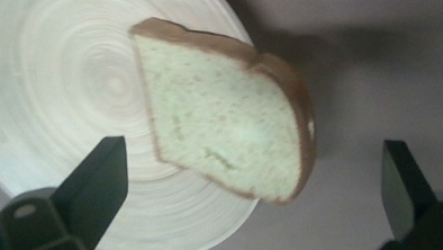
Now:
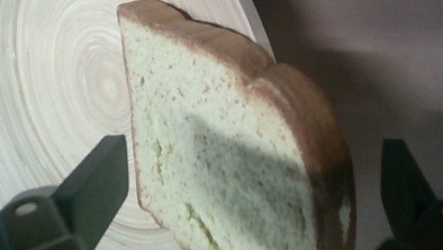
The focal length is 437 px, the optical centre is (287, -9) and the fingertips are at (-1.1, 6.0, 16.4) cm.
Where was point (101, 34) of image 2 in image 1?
[105, 46]
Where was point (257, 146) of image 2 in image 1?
[259, 100]
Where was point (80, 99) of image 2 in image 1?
[87, 97]
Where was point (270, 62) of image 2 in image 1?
[256, 52]
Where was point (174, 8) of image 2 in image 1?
[173, 23]
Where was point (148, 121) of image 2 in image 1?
[165, 101]
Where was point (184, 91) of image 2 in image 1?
[200, 78]
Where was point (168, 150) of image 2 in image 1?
[186, 117]
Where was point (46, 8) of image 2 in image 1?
[49, 32]
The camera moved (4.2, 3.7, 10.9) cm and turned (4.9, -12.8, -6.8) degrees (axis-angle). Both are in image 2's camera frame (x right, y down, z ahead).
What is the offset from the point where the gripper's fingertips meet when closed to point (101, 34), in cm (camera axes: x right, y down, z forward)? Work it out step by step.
Same point in image 1: (105, 46)
Lens distortion: small
Without the rotation = (105, 46) rotated by (-4.9, 12.8, 6.8) degrees = (203, 64)
Shift in x = 203 − 101 = 102 px
Pixels from centre = 203 − 287 = -84 px
Depth = (focal length × move right − pixels from centre × move ahead) / shift = (437 × 4.2 − (-84) × 10.9) / 102 = (1835.4 − (-915.6)) / 102 = 2751 / 102 = 27.0 cm
Right of the camera = (x − centre x) × depth / focal length = (101 − 287) × 27.0 / 437 = -11.5 cm
Down from the camera = (y − centre y) × depth / focal length = (34 − (-9)) × 27.0 / 437 = 2.7 cm
Offset = (right, down, depth) − fingertips = (-11.5, 2.7, 27.0) − (-1.1, 6.0, 16.4) = (-10.4, -3.3, 10.6) cm
If I closed now, would that point be between the fingertips? no
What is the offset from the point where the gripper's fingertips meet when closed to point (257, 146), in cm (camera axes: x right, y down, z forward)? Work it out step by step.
Same point in image 1: (259, 100)
Lens distortion: small
Without the rotation = (259, 100) rotated by (-4.9, 12.8, 6.8) degrees = (342, 143)
Shift in x = 342 − 257 = 85 px
Pixels from centre = 342 − 287 = 55 px
Depth = (focal length × move right − pixels from centre × move ahead) / shift = (437 × 4.2 − 55 × 10.9) / 85 = (1835.4 − 599.5) / 85 = 1235.9 / 85 = 14.5 cm
Right of the camera = (x − centre x) × depth / focal length = (257 − 287) × 14.5 / 437 = -1.0 cm
Down from the camera = (y − centre y) × depth / focal length = (146 − (-9)) × 14.5 / 437 = 5.1 cm
Offset = (right, down, depth) − fingertips = (-1.0, 5.1, 14.5) − (-1.1, 6.0, 16.4) = (0.1, -0.9, -1.9) cm
If I closed now, would that point be between the fingertips? yes
